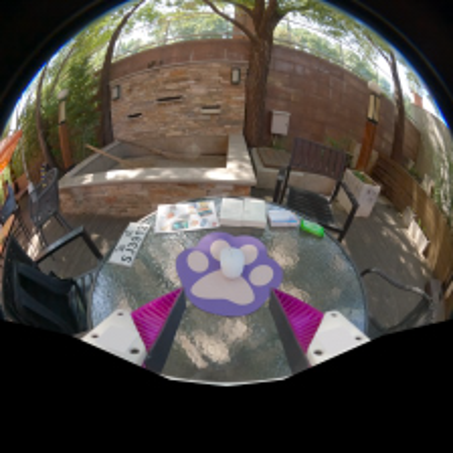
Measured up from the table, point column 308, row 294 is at zero centimetres.
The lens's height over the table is thirty-nine centimetres.
